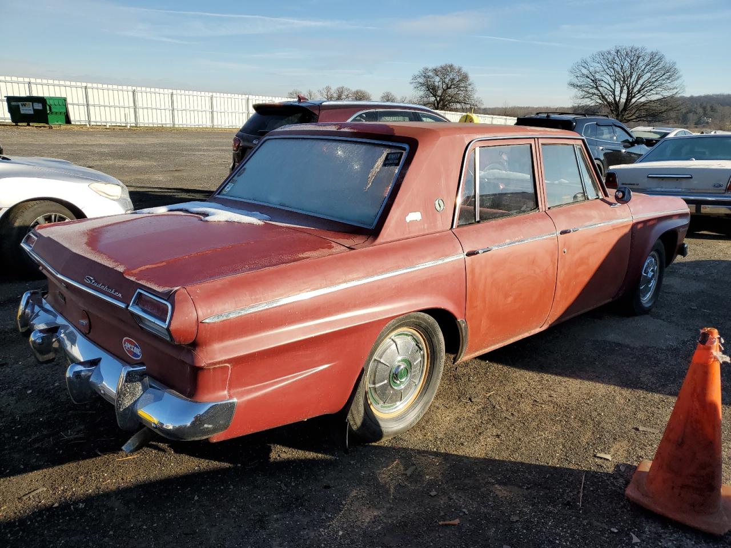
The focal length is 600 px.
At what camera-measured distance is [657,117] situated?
55719 millimetres

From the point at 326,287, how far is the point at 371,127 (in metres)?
1.34

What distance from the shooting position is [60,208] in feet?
18.6

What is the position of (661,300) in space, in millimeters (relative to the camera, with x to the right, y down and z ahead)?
(2906, 261, 5902)

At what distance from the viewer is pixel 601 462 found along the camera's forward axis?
3152mm

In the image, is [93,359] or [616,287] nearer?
[93,359]

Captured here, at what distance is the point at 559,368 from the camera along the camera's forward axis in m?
4.30

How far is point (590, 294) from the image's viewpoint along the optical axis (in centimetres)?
446

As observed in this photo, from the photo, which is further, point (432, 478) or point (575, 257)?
point (575, 257)

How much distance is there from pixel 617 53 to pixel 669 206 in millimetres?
61023

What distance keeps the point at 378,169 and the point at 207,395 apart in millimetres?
1587

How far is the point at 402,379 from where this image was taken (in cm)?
326

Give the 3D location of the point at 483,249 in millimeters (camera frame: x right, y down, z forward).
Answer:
(678, -143, 3455)

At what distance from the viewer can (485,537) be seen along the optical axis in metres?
2.55

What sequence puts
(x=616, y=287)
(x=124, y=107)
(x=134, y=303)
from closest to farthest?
(x=134, y=303)
(x=616, y=287)
(x=124, y=107)

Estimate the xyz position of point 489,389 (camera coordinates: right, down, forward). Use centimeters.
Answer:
(81, 76, 396)

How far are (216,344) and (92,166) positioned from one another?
13.1 meters

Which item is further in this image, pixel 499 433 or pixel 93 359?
pixel 499 433

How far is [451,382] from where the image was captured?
4039 mm

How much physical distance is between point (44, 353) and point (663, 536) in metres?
3.12

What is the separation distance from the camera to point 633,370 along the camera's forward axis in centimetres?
429

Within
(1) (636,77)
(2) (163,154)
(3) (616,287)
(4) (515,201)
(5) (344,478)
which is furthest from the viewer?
(1) (636,77)

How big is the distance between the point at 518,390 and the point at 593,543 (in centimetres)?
147
